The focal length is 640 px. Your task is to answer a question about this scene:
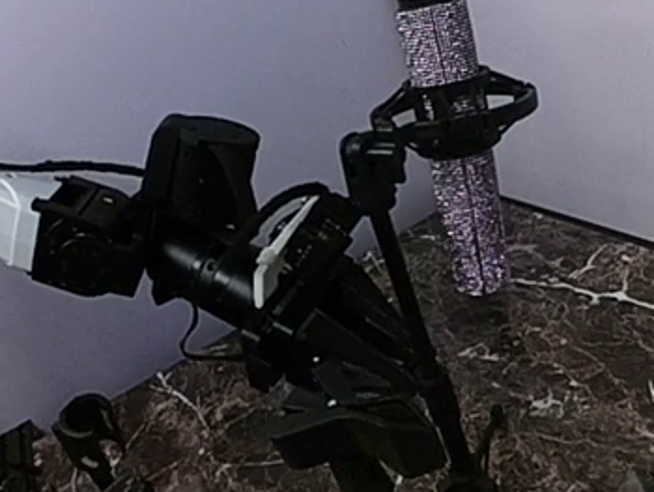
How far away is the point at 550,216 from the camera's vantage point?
2.586 ft

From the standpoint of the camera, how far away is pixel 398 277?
0.377 metres

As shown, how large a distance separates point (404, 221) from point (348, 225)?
62.5 cm

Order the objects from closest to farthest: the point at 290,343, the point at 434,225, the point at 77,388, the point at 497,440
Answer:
the point at 290,343 → the point at 497,440 → the point at 77,388 → the point at 434,225

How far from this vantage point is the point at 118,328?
2.634 ft

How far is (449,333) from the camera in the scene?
25.94 inches

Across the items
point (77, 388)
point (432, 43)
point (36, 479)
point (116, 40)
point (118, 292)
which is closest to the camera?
point (432, 43)

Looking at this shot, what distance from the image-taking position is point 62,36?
2.232 feet

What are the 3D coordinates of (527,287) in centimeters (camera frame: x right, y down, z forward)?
(22.0, 4.7, 68.0)

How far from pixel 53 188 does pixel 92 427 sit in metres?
0.167

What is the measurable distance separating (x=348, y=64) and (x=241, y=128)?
46.9 cm

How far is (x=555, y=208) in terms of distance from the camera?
82.4 centimetres

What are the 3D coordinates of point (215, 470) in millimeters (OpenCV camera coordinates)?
(-110, 218, 594)

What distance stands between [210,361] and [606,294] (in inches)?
18.30

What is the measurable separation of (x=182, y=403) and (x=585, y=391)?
438mm

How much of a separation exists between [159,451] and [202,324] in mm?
229

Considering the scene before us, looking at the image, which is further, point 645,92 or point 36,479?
point 36,479

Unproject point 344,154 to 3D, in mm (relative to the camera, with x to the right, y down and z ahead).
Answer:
(9, -45, 316)

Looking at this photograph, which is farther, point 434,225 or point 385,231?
point 434,225

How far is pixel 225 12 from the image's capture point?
760mm

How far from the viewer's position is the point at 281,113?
83.0 cm

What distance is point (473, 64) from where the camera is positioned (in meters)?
0.336

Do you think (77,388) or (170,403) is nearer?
(170,403)
